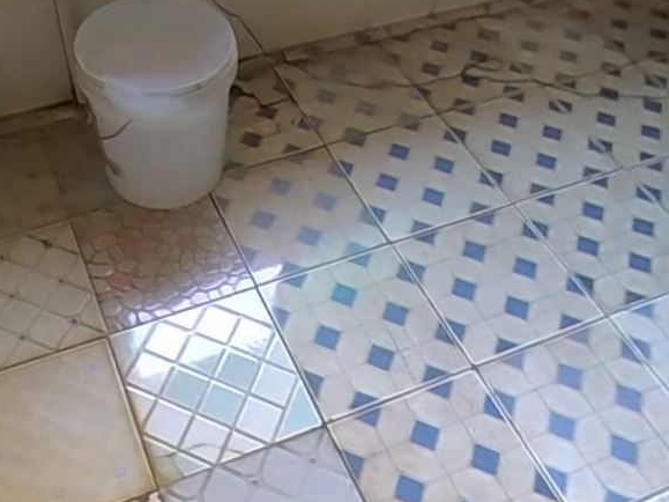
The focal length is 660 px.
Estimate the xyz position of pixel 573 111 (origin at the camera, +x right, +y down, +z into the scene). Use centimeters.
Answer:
(54.2, -32.3, 167.8)

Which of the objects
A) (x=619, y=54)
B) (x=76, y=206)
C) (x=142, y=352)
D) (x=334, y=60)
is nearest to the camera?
(x=142, y=352)

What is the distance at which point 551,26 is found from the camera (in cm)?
184.4

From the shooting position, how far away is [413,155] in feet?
4.973

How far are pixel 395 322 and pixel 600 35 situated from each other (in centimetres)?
106.5

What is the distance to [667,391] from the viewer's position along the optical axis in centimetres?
128.6

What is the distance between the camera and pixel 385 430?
1151 mm

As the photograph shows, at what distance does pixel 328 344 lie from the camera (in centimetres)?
122.8

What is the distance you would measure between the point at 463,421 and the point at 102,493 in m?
0.617

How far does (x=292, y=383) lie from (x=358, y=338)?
0.515 ft

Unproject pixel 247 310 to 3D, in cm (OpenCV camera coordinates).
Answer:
(-16.7, 11.3, 124.1)

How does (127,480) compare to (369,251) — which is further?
(369,251)

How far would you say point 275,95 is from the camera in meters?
1.533

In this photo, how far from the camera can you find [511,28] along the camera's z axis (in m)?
1.814

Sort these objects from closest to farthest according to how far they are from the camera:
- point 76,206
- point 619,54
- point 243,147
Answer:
point 76,206, point 243,147, point 619,54

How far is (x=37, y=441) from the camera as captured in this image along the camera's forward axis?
102.0cm

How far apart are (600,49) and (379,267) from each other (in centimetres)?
93.5

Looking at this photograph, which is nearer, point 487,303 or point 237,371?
point 237,371

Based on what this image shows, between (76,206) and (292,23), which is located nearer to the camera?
(76,206)

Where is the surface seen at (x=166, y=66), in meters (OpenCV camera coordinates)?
(-0.313, -0.343, 1.208)

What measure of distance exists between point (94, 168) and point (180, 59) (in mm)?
319

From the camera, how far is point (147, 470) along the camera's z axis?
1030 millimetres

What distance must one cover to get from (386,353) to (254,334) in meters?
0.241
